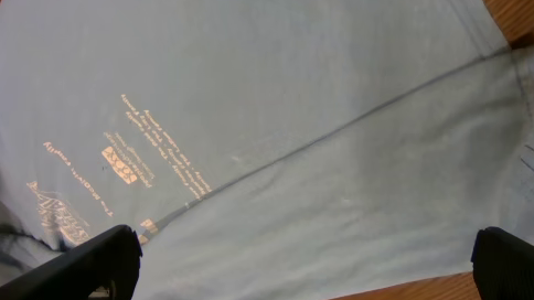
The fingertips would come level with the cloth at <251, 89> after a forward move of 17.3 cm.
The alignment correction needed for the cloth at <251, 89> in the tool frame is 4.1 cm left and 2.1 cm down.
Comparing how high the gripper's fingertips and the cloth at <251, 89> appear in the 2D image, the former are lower.
